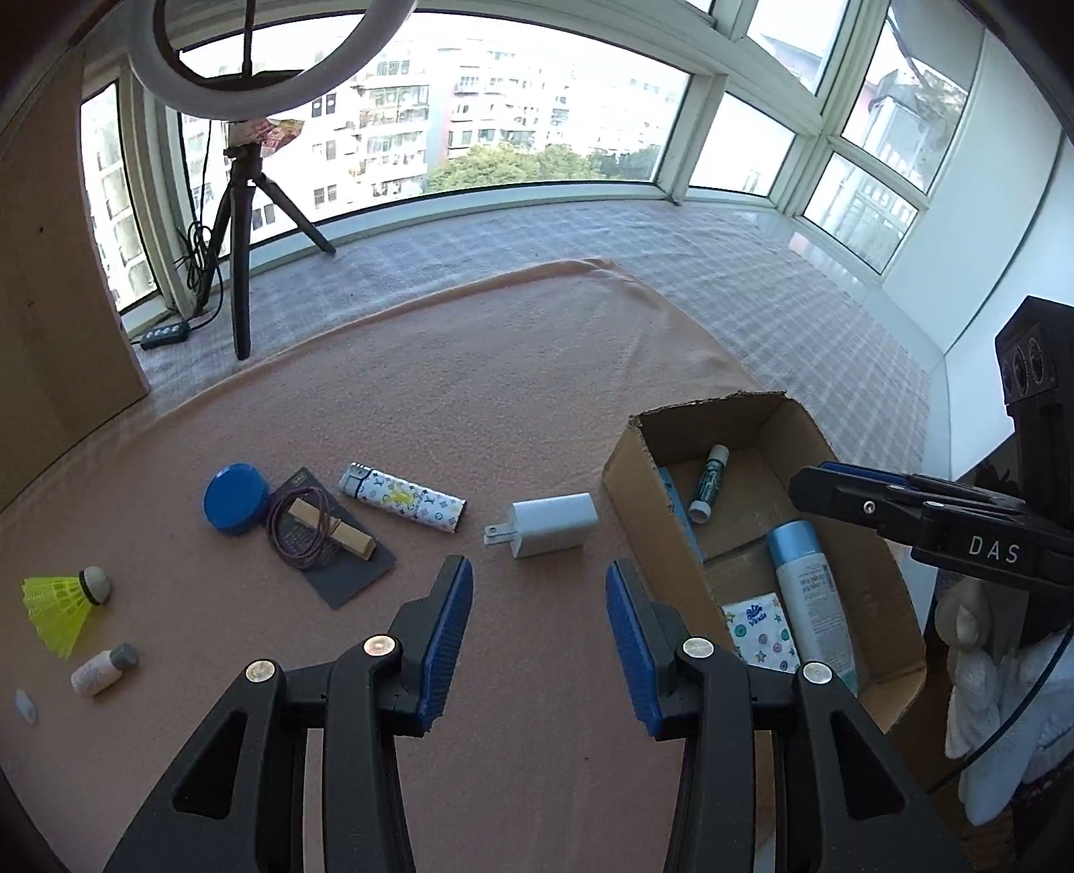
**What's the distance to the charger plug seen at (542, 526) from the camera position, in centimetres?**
Roughly 22.5 centimetres from the viewpoint.

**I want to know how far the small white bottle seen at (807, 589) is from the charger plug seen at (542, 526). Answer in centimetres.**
About 18.8 centimetres apart.

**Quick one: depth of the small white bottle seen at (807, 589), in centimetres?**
Somewhere near 23.0 centimetres.

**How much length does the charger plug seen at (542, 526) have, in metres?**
It's 0.065 metres long.

